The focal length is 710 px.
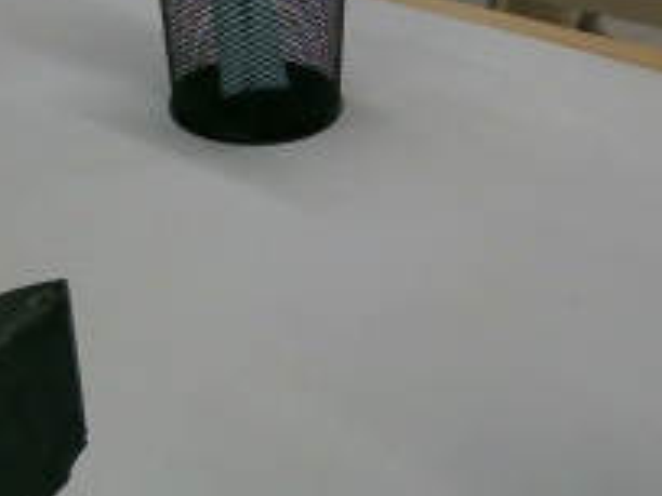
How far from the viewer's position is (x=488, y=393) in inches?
7.88

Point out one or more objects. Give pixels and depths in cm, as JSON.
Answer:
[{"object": "cup", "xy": [251, 4], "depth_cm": 28.0}]

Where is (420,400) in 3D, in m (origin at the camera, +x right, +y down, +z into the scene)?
(0.025, 0.043, 0.198)

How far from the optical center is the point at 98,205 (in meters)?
0.273

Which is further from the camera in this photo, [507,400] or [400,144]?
[400,144]

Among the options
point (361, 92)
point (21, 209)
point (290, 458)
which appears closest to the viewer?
point (290, 458)

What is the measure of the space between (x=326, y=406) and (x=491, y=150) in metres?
0.167

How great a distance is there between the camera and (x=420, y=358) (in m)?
0.211

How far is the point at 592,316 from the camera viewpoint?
227 millimetres

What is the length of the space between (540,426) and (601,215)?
0.377 ft

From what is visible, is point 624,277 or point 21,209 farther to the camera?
point 21,209

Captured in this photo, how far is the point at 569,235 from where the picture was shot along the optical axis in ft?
0.866

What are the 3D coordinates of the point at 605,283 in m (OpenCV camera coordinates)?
(0.095, 0.012, 0.242)

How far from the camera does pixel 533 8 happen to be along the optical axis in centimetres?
154.2

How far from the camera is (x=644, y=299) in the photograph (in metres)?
0.235

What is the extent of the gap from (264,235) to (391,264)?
48mm

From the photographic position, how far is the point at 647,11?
4.463 ft
